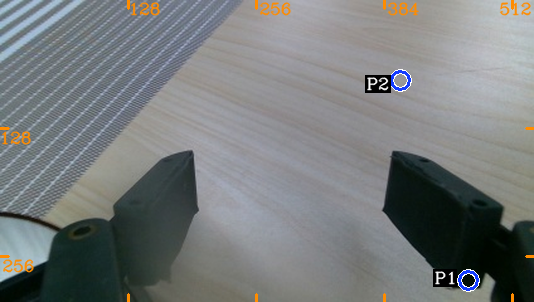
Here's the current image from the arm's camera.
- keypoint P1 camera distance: 6.9 centimeters
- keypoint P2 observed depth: 17.7 centimeters
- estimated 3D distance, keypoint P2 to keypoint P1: 13.9 centimeters
